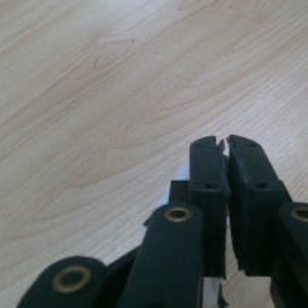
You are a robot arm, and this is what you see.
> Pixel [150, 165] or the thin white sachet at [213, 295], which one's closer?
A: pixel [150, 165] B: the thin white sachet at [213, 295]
B
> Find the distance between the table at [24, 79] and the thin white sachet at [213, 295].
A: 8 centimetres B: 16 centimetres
B
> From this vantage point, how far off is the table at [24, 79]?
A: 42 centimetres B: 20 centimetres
B
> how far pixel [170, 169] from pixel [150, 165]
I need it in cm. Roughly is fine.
1 centimetre
